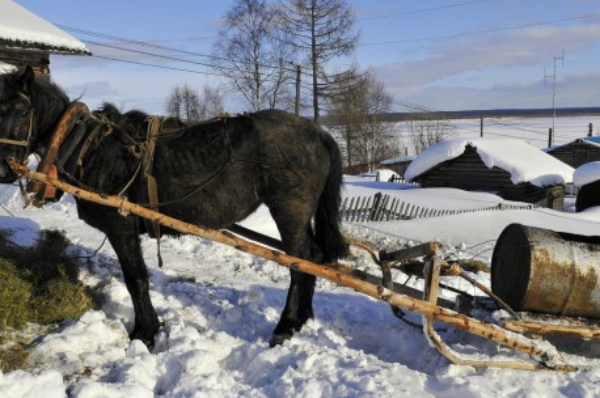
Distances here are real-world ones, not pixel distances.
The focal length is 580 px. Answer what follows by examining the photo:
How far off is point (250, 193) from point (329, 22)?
29.5m

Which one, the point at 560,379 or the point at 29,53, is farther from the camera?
the point at 29,53

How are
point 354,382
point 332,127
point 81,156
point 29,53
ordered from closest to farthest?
point 354,382 → point 81,156 → point 29,53 → point 332,127

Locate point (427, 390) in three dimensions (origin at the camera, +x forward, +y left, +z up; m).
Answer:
(3.66, -0.82, -1.22)

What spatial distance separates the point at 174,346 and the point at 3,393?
1.56 meters

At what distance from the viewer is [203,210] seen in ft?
15.4

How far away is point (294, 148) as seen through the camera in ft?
15.6

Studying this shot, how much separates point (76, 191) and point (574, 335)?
3725mm

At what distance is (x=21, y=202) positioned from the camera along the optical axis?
35.6ft

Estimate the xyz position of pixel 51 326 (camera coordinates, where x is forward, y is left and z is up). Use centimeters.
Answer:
(453, 193, -99)

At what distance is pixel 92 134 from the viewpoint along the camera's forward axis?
14.7 feet

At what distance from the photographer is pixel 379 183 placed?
30006 mm

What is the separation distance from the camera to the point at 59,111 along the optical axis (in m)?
4.57

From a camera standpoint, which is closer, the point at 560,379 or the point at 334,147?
the point at 560,379

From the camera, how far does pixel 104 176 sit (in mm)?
4601

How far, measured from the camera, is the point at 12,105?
4326 millimetres

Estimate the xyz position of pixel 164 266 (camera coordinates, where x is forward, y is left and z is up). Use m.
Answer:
(6.82, 1.59, -0.79)

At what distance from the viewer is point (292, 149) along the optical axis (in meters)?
4.76

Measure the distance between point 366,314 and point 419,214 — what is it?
12.8m

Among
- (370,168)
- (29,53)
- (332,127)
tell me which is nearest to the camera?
(29,53)

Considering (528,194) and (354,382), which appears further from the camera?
(528,194)

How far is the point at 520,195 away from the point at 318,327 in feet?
76.5

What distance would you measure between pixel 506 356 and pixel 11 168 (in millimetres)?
3850
